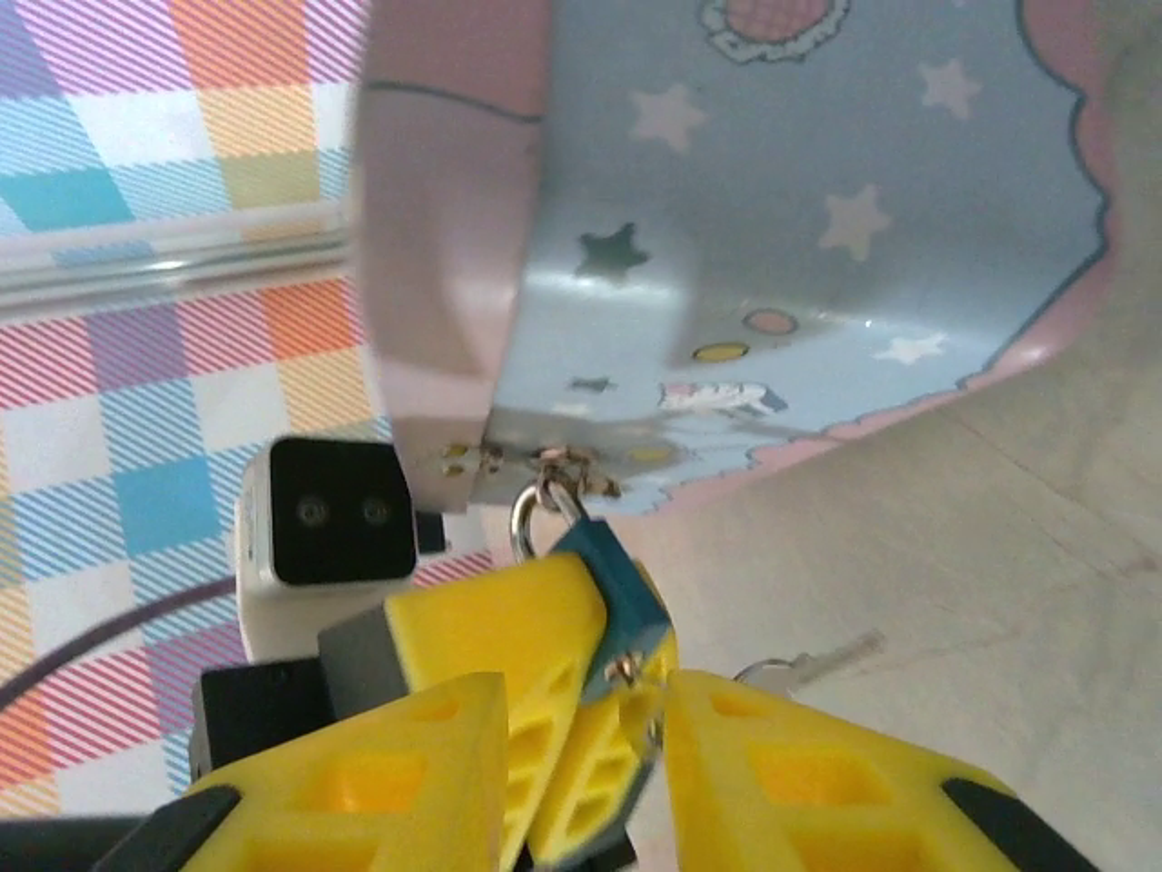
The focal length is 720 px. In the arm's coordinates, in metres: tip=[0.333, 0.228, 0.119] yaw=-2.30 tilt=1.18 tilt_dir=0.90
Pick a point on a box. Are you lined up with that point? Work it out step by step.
Box: pixel (817, 237)
Going straight down, the gripper lands at: (1138, 515)
Gap right in the image ≈ 0.008 m (measured parallel to the ground, though from here the point appears left of the landing spot)
Gap up in the image ≈ 0.060 m
Image right, in the arm's axes = (cos(yaw), sin(yaw)) = (cos(-2.30), sin(-2.30)) = (-0.666, -0.746)
Image up, in the arm's axes = (-sin(yaw), cos(yaw)) = (0.746, -0.666)
Move = gap right × image right + gap up × image up = 0.008 × (-0.666, -0.746) + 0.060 × (0.746, -0.666) = (0.039, -0.046) m
Target = tip + move = (0.333, 0.228) + (0.039, -0.046) = (0.372, 0.182) m
Distance to move = √(0.039² + (-0.046)²) = 0.060 m
Lined up (within 0.02 m)? 0.060 ≥ 0.02, so no
